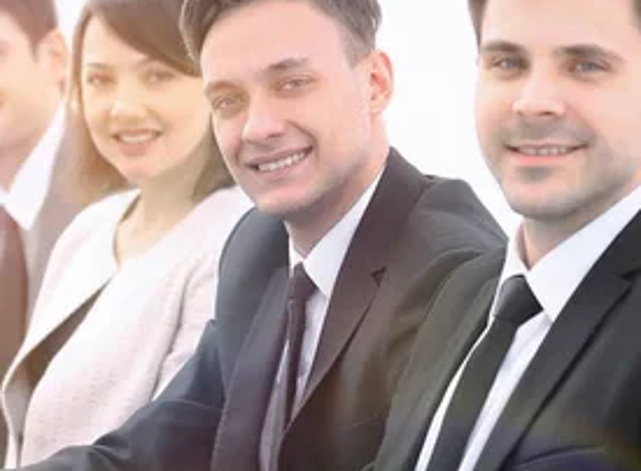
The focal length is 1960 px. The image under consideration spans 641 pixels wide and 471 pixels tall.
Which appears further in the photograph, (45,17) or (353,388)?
(45,17)

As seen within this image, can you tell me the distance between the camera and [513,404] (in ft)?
6.24

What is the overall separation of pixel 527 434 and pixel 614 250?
200mm

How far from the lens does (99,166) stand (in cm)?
411

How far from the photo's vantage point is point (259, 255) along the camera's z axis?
9.17 ft

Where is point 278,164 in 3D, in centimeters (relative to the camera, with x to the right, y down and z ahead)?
(-6, -10, 269)

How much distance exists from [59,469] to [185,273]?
95 cm

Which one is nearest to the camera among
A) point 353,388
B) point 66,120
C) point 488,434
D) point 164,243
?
point 488,434

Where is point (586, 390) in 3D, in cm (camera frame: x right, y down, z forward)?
(25, 14, 184)

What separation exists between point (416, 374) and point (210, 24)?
839mm

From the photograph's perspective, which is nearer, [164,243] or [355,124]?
[355,124]

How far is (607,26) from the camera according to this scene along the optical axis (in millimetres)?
2045

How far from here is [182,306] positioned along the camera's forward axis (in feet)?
11.1

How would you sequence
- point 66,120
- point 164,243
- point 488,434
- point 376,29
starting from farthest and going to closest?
point 66,120 → point 164,243 → point 376,29 → point 488,434

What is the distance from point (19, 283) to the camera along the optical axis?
465 centimetres

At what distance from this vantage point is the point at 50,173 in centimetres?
470

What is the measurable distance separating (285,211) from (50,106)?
7.78ft

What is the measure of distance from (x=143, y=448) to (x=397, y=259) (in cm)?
43

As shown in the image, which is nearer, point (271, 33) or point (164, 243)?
point (271, 33)

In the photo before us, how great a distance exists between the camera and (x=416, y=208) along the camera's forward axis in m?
2.61

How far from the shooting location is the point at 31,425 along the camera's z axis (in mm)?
3603

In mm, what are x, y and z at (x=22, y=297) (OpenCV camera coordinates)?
(-711, 146, 4650)

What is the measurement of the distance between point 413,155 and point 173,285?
271 cm
